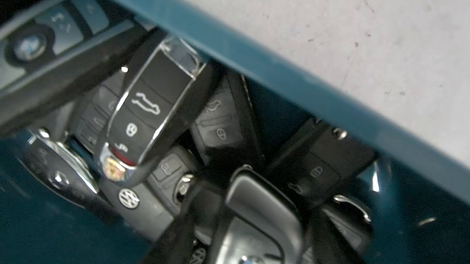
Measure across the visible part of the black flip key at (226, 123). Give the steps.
Actual size ≈ 3.1 cm
Edges: (190, 131), (255, 118)
Apparent size = sqrt((255 - 190)^2 + (131 - 118)^2) = 66 px
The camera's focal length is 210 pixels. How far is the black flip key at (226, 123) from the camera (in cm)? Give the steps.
Distance from the camera = focal length * actual size / apparent size = 210 * 3.1 / 66 = 9.9 cm
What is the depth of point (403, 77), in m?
0.098
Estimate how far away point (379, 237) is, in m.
0.107
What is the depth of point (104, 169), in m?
0.096
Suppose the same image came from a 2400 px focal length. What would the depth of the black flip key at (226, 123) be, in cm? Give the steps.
Distance from the camera = focal length * actual size / apparent size = 2400 * 3.1 / 66 = 112.7 cm
